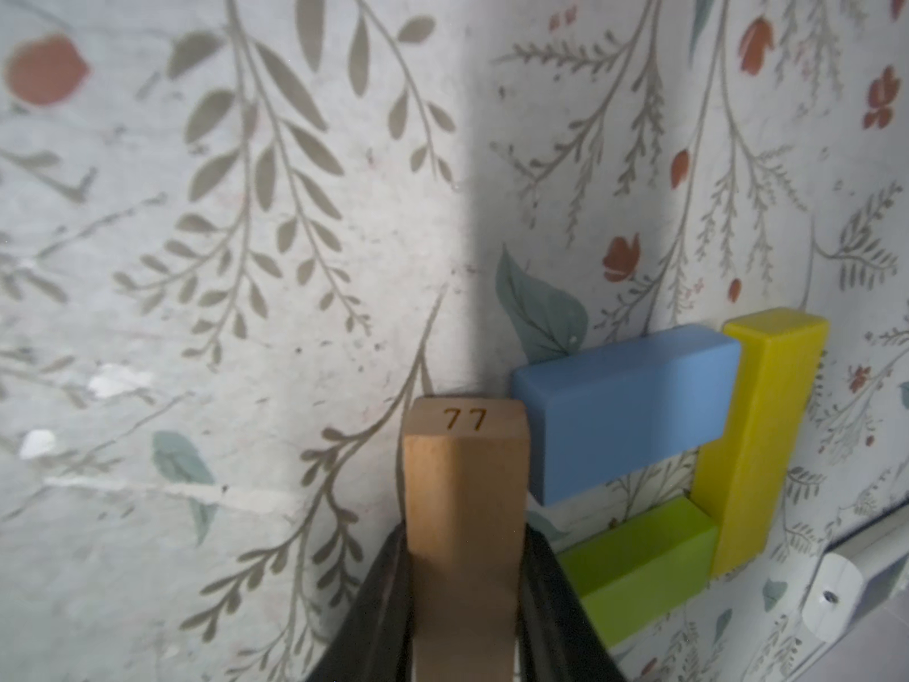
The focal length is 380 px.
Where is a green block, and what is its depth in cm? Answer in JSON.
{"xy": [636, 569], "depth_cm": 11.7}
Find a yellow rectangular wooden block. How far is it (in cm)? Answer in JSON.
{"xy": [780, 335], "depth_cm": 10.9}
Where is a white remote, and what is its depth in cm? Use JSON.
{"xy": [890, 552], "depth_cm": 20.9}
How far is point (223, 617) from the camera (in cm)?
8.4
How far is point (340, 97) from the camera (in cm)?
6.3
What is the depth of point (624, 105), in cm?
8.3
